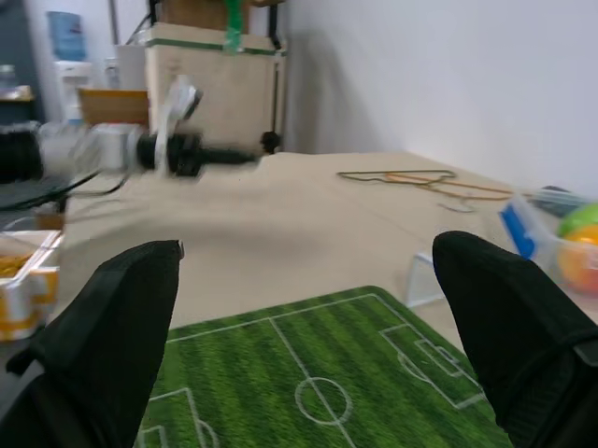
Which is more close to camera, point <217, 309> or point <375, 375>?
=> point <375, 375>
Which is at a greater distance from the camera, point <487, 383> or point <594, 174>?
=> point <594, 174>
At what distance from the camera does point <573, 227> appear?
=> 41.1 centimetres
Find the real distance, not the image one, between point <212, 351> and point <594, 174>.
=> 70.9 centimetres
For the log: distance between point <217, 309> and point <462, 271>?
=> 25.1 centimetres
